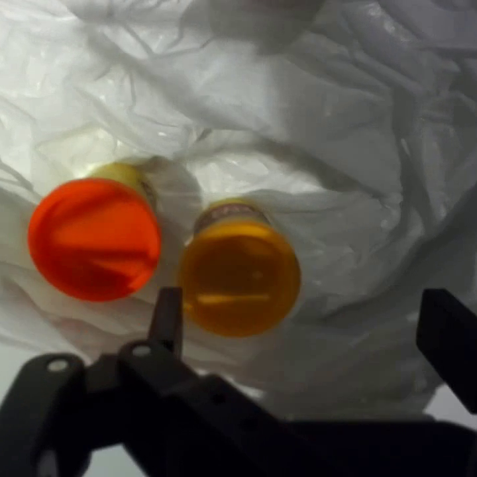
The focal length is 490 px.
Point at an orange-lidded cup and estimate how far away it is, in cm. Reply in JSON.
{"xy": [240, 272], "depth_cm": 18.7}
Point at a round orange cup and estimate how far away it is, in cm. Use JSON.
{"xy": [93, 229], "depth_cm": 18.2}
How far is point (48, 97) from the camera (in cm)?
21.0
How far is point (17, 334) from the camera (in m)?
0.174
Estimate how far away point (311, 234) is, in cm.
23.7
